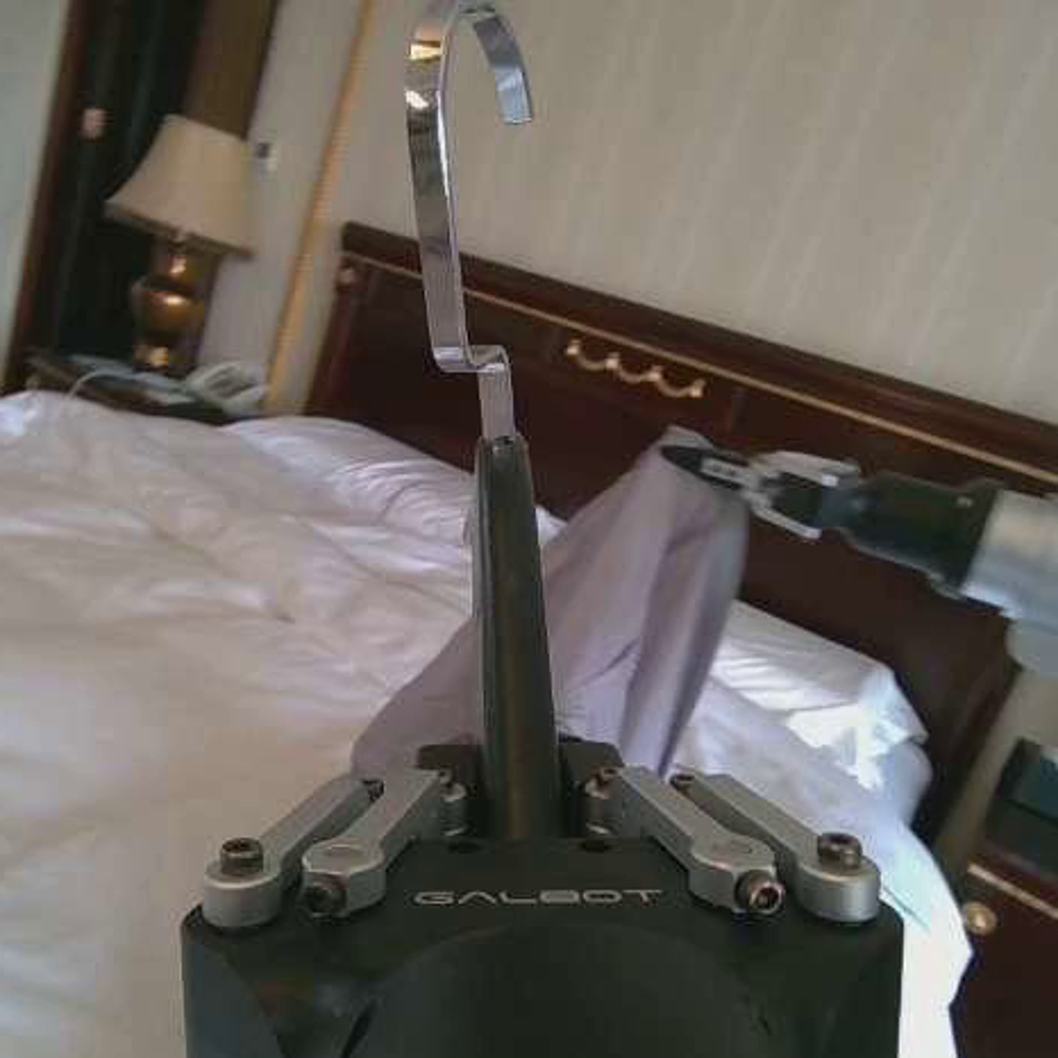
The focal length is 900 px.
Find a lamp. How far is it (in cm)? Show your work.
Pixel: (189, 194)
Edges: (134, 312), (226, 135)
Span in pixels = sqrt((226 - 134)^2 + (312 - 135)^2) = 199 px
Actual span: about 58.5 cm
Depth = focal length * actual span / span in pixels = 900 * 58.5 / 199 = 264.6 cm
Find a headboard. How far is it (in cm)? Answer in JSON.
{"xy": [611, 368], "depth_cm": 209.1}
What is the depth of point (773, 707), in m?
1.44
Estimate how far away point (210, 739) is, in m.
0.90
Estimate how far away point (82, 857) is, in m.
0.69
